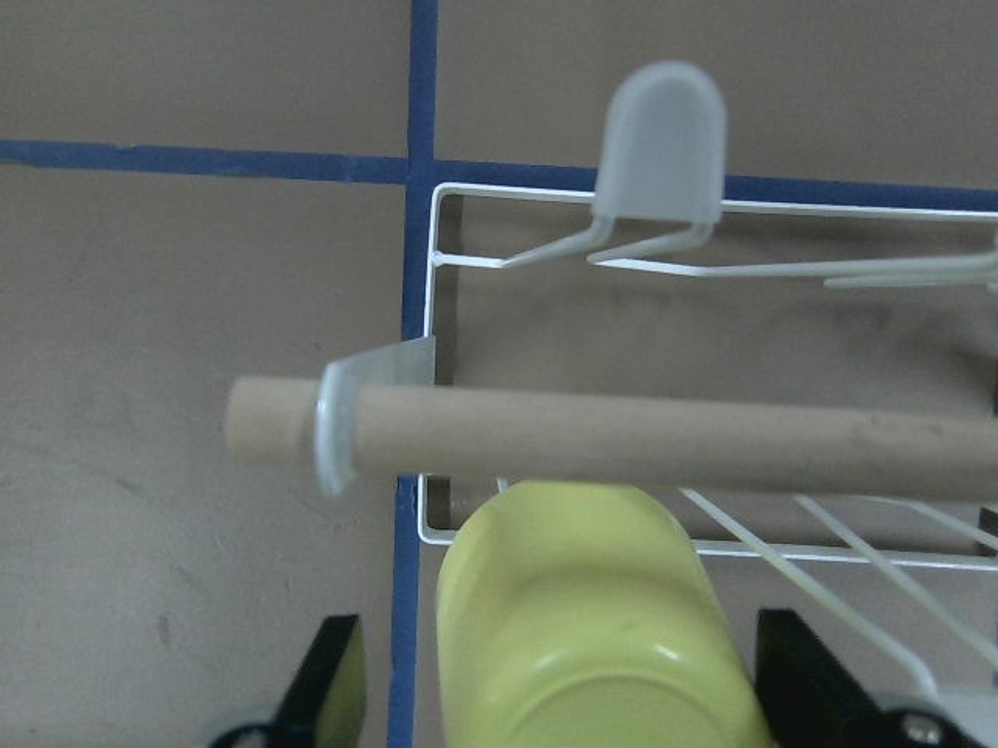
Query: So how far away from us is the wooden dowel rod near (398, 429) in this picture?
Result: approx. 10.1cm
